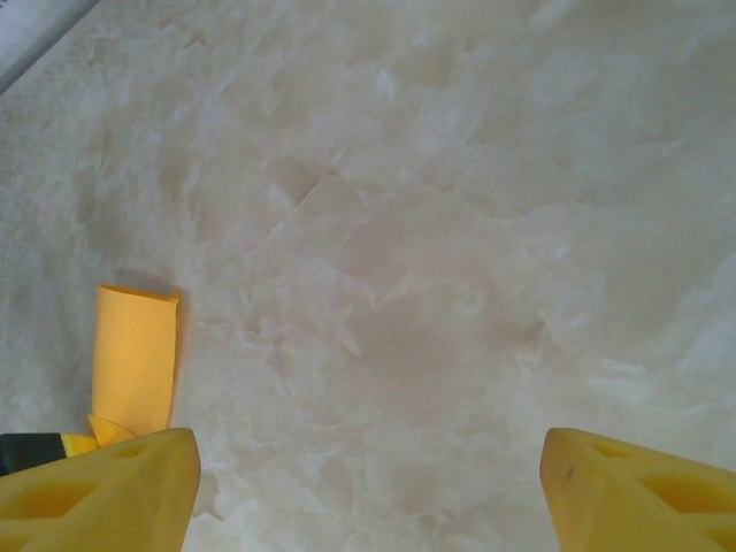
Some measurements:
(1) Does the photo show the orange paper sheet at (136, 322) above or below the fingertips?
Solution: Above.
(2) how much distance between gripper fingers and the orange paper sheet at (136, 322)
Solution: Roughly 10.5 in.
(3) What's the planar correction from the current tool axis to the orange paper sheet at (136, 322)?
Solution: Left 6.2 in / down 3.4 in.
